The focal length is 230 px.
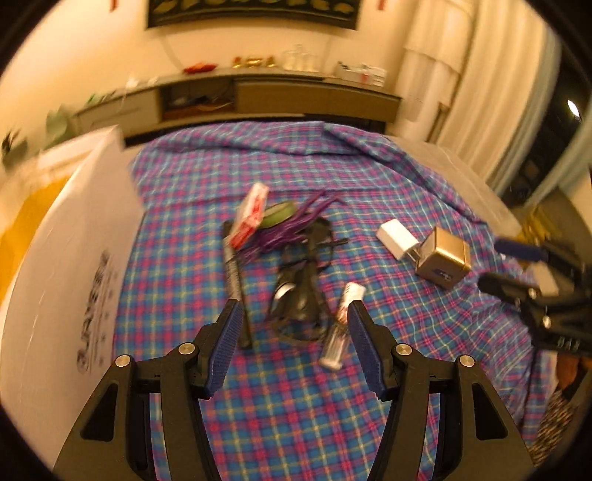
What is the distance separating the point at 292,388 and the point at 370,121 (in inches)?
72.50

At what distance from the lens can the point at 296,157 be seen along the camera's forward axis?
0.378 metres

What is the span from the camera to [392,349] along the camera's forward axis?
0.238 feet

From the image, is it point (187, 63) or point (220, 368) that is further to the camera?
point (187, 63)

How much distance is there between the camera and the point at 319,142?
37.2 cm

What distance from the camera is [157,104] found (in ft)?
3.042

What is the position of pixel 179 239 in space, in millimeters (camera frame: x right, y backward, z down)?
(-137, -253, -8)

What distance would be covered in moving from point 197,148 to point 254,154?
0.107m

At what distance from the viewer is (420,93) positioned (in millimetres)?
1232

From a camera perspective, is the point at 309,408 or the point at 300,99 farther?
the point at 300,99

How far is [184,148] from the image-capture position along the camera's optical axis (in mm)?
353

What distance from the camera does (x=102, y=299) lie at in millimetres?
149

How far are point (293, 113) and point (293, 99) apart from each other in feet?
0.317

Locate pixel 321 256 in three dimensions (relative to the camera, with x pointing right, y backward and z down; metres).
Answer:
(0.032, -0.251, 0.012)

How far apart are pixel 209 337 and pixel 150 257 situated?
20.4cm

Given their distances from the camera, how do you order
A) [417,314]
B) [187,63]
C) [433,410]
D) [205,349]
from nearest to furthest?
[205,349]
[433,410]
[417,314]
[187,63]

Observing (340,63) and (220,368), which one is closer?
(220,368)

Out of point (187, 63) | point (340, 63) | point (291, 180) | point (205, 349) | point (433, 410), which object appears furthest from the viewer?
point (340, 63)

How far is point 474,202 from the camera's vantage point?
38.8cm

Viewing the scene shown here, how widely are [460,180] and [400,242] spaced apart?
0.388m

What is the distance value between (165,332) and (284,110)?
4.630ft

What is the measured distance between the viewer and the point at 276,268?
239 mm

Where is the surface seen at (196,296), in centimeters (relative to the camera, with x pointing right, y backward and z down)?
(-9.7, -21.2, 5.2)
